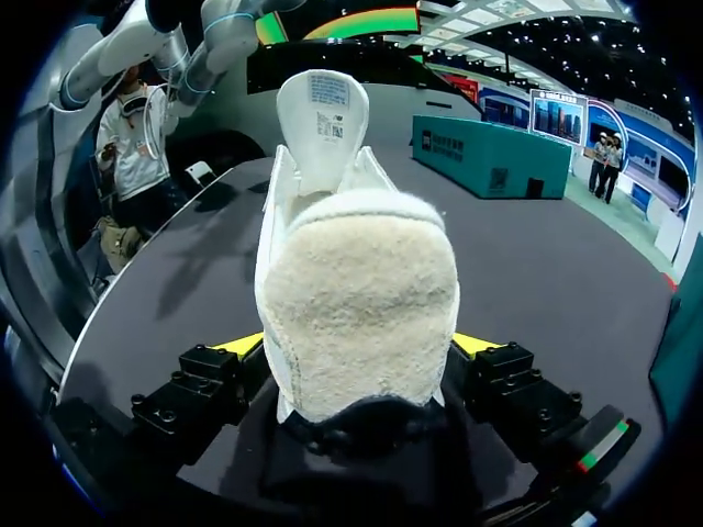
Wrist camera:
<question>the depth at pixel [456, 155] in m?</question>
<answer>about 0.426 m</answer>
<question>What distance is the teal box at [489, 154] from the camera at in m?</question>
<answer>about 0.331 m</answer>
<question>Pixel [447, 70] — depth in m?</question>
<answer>about 4.206 m</answer>
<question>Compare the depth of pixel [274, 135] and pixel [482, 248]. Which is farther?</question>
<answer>pixel [274, 135]</answer>
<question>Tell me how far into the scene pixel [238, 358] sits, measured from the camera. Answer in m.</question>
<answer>about 0.076 m</answer>
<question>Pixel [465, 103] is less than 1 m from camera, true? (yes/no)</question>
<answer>no</answer>
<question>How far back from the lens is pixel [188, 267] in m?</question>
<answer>about 0.234 m</answer>
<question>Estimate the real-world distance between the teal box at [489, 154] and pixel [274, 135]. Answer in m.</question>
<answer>about 2.357 m</answer>
